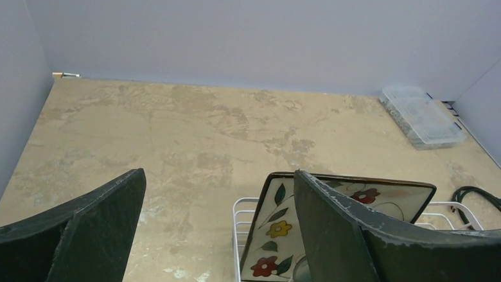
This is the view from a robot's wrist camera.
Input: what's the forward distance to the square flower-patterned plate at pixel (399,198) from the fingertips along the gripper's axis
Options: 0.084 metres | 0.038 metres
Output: 0.084 metres
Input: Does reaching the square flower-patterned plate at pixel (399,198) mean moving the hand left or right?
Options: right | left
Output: right
